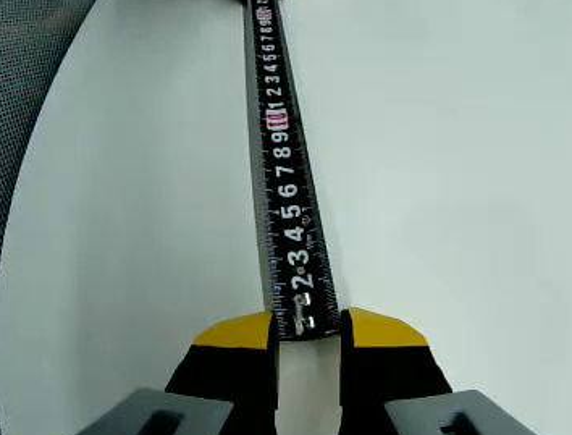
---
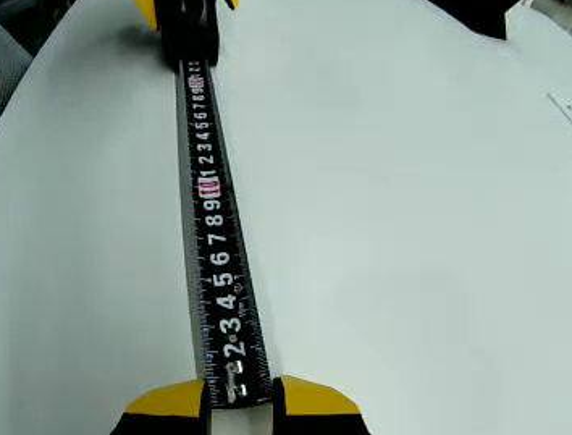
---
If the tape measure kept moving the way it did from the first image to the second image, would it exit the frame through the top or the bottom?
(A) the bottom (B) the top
A
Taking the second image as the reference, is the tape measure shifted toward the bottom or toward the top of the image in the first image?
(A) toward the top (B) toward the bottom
A
